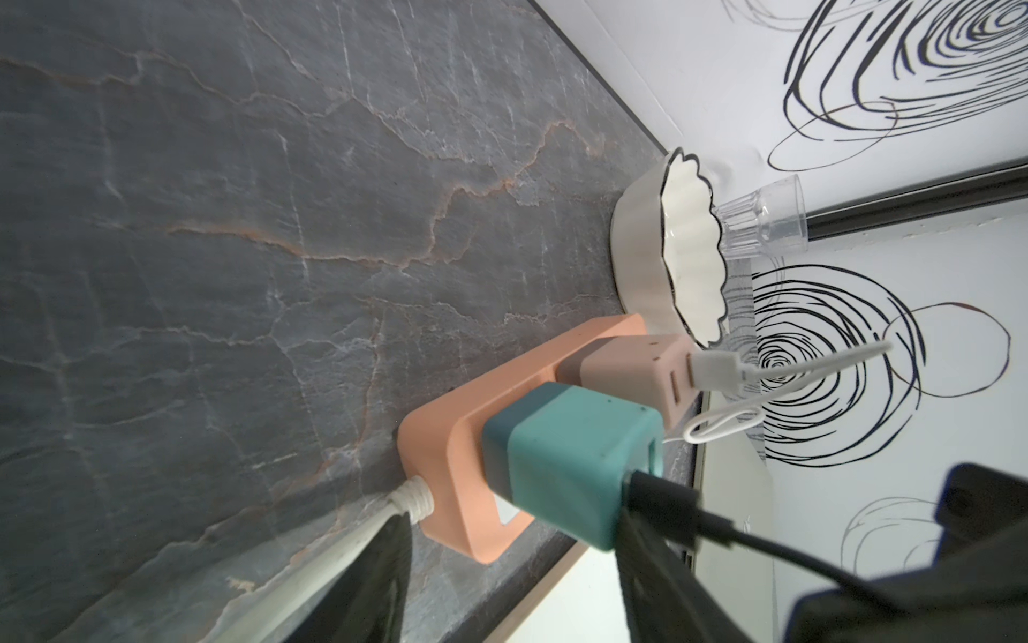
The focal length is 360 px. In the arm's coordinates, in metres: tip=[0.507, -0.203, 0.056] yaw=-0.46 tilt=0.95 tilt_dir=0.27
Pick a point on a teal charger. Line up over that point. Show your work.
Teal charger: at (569, 440)
Going straight down, the gripper lands at: (444, 500)
Error right in the picture ≈ 0.016 m
Error up in the picture ≈ 0.020 m
Picture right, in the arm's axes = (cos(yaw), sin(yaw)) = (cos(-0.46), sin(-0.46)) = (0.896, -0.444)
Picture up, in the arm's axes = (-sin(yaw), cos(yaw)) = (0.444, 0.896)
Move = error right * picture right + error up * picture up = 0.016 * (0.896, -0.444) + 0.020 * (0.444, 0.896) = (0.023, 0.011) m
Target = tip + move = (0.507, -0.203) + (0.023, 0.011) = (0.530, -0.192) m
Distance to move = sqrt(0.023^2 + 0.011^2) = 0.025 m
Lined up before moving (within 0.02 m)? 0.025 >= 0.02, so no
